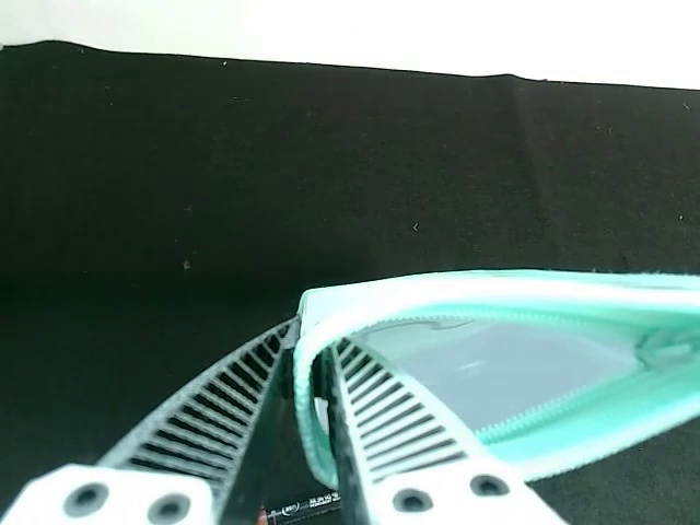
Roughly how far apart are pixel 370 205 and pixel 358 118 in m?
0.078

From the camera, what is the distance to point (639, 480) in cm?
35.5

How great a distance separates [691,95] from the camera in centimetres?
50.3

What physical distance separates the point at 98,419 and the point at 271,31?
318mm

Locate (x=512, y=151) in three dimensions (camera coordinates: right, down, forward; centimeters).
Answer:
(15.1, -9.1, 43.2)

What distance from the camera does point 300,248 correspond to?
0.362 meters

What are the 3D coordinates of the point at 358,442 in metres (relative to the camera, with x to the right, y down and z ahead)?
(0.004, 0.033, 0.090)

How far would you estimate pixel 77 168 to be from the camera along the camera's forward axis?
0.349 meters

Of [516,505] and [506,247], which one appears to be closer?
[516,505]

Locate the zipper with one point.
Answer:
(569, 410)

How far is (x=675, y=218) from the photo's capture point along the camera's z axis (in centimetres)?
44.3

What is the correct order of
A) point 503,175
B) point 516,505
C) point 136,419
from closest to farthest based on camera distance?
point 516,505, point 136,419, point 503,175

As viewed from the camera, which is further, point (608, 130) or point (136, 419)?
point (608, 130)

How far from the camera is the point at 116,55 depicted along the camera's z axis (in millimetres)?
385

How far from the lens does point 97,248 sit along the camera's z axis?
33.3 cm

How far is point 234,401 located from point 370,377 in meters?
0.029

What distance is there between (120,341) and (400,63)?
0.324 metres

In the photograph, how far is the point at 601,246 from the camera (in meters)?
0.417
